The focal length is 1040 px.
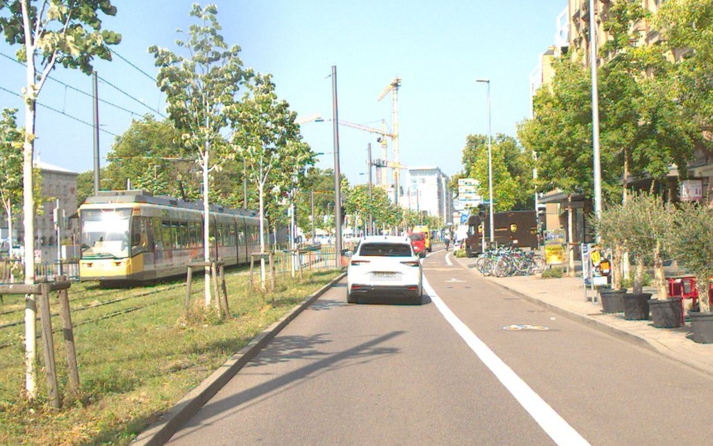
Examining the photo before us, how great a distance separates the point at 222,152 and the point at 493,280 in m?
19.6

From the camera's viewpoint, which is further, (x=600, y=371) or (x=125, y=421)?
(x=600, y=371)

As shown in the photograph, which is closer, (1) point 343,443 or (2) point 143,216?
(1) point 343,443

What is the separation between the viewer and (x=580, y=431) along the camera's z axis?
27.6 ft

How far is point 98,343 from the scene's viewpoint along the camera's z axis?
54.5ft

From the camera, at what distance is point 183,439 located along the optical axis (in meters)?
7.98

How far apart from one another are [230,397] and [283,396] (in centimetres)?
52

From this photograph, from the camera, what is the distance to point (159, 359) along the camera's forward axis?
524 inches

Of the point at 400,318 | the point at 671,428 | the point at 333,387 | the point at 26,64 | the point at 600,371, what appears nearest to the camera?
the point at 671,428

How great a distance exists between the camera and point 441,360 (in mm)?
13354

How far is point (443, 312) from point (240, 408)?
13581mm

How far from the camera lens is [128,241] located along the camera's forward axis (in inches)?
1551

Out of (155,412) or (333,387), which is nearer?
(155,412)

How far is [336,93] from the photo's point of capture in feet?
173

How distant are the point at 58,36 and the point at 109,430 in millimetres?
3119

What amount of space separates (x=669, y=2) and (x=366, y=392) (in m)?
11.4

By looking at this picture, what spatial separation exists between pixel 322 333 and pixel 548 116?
68.4 feet

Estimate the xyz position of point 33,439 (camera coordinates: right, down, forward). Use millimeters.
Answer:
(-2347, 1499, 7599)

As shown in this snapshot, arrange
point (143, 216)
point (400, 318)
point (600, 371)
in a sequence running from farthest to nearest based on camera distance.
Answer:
point (143, 216)
point (400, 318)
point (600, 371)

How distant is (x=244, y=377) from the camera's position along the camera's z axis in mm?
11762

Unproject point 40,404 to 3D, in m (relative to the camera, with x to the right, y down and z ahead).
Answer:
(-2.60, 1.43, 8.64)

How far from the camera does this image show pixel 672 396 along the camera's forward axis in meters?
10.2

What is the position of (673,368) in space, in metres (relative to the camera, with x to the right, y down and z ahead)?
(3.85, 1.68, 12.45)
